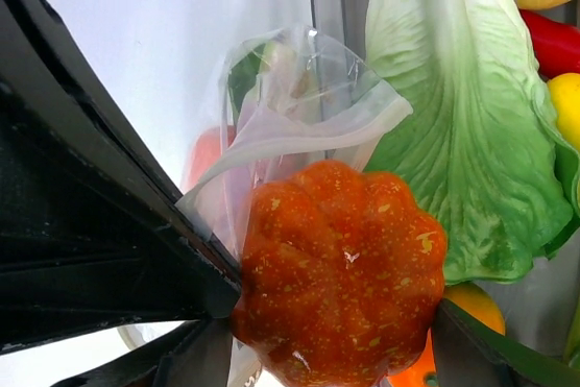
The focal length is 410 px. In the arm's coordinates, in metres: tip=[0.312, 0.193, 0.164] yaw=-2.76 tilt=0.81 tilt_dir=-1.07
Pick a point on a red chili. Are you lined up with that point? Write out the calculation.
Red chili: at (566, 49)
Where the gripper would land if lowered vertically: (333, 307)
Gap right in the picture ≈ 0.115 m
Gap up in the picture ≈ 0.124 m
Picture right, in the arm's axes = (cos(yaw), sin(yaw)) = (cos(-2.76), sin(-2.76)) = (-0.928, -0.372)
Picture up, in the arm's axes = (-sin(yaw), cos(yaw)) = (0.372, -0.928)
Move = gap right * picture right + gap up * picture up = 0.115 * (-0.928, -0.372) + 0.124 * (0.372, -0.928) = (-0.061, -0.158) m
Target = tip + move = (0.312, 0.193) + (-0.061, -0.158) = (0.251, 0.035) m
Length of the move = sqrt((-0.061)^2 + (-0.158)^2) = 0.169 m
Lined up (within 0.02 m)? 0.169 >= 0.02, so no
